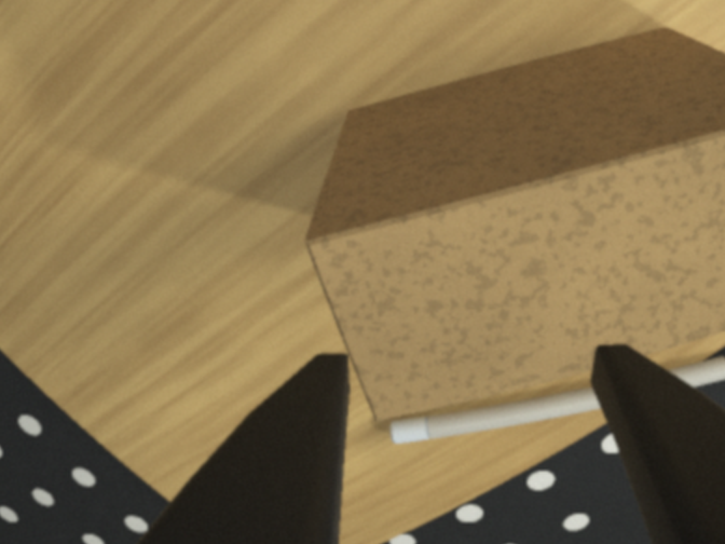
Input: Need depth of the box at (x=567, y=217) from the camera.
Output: Roughly 11.4 centimetres from the viewpoint.
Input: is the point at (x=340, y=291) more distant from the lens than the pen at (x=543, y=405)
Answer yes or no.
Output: no
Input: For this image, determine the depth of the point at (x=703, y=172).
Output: 10.8 centimetres.
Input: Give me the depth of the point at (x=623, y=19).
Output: Roughly 17.9 centimetres.
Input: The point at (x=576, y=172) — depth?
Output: I'd say 11.1 centimetres.
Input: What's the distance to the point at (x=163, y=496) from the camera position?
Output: About 28.5 centimetres from the camera.
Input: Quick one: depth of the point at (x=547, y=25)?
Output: 18.1 centimetres.
